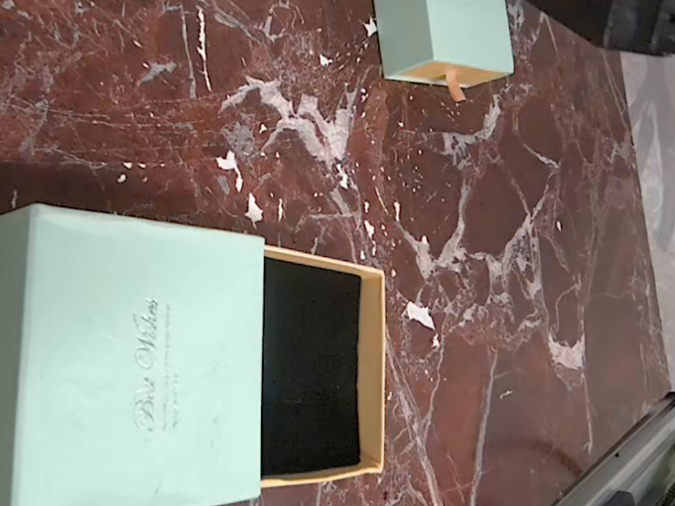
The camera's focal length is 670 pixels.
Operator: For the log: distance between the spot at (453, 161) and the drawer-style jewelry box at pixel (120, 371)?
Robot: 281 mm or so.
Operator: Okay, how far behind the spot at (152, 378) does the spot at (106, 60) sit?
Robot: 35 mm more distance.
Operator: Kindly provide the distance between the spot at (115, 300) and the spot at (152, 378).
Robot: I'd say 28 mm.
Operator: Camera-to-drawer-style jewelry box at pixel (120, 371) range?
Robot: It's about 210 mm away.
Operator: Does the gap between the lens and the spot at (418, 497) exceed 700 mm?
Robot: no
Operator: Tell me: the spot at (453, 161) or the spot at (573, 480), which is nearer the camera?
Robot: the spot at (453, 161)
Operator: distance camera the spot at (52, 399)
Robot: About 193 mm.
